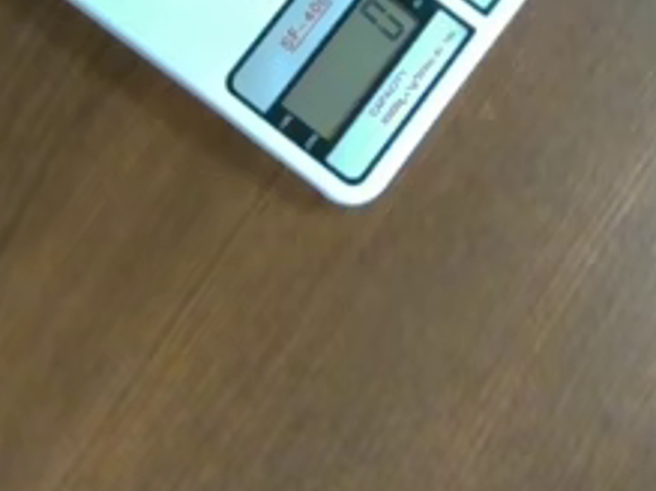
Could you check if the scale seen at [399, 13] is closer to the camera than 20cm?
no
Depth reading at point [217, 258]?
roughly 32.9cm
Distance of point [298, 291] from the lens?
roughly 32.9cm
